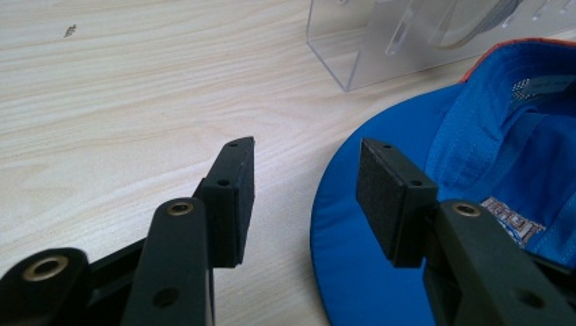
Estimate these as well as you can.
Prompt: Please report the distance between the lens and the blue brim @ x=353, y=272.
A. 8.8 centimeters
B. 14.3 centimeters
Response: B

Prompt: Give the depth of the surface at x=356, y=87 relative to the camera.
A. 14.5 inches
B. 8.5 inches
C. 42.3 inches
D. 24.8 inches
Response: B

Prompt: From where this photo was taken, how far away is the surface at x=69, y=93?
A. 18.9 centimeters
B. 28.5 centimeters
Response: A

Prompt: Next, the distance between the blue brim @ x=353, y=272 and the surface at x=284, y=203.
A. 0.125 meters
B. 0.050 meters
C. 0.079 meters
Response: B

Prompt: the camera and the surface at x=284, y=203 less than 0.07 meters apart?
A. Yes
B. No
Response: B

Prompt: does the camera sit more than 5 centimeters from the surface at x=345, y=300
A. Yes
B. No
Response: A

